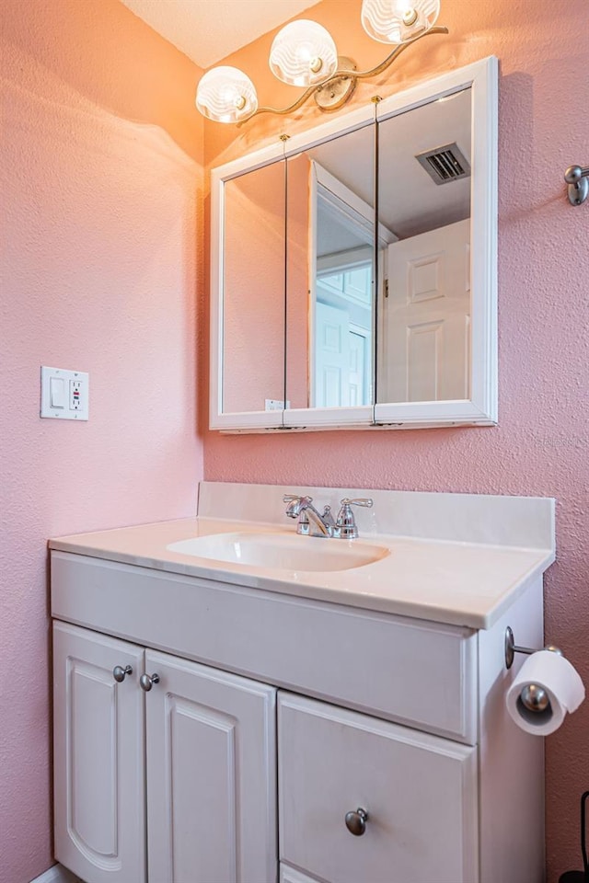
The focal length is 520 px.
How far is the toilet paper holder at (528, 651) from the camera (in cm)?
77.3
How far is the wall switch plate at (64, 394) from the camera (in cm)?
118.8
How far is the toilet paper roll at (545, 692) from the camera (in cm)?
63.4
